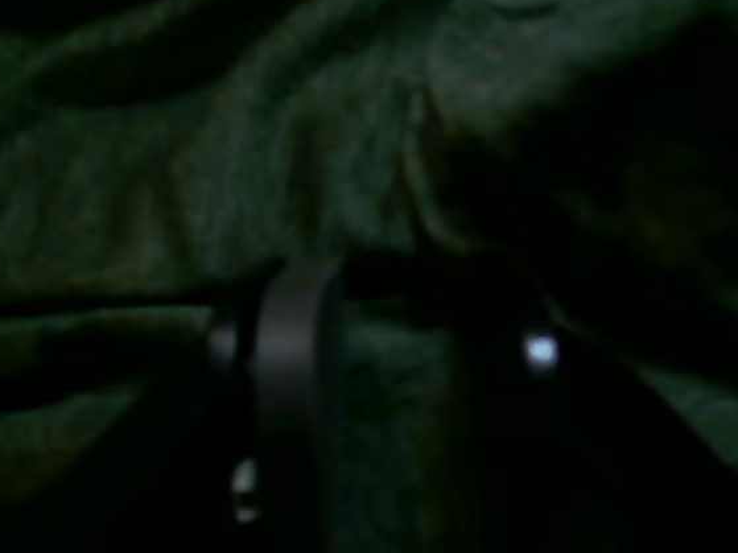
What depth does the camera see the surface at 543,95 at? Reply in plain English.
About 9.7 cm from the camera.
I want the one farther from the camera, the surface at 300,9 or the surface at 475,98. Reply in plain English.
The surface at 300,9, I'd say.
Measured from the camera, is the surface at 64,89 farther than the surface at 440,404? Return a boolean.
true
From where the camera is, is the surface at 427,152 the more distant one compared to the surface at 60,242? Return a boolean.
false
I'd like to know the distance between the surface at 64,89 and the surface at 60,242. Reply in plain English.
3.1 cm or so.
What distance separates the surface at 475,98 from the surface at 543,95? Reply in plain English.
I get 0.9 cm.
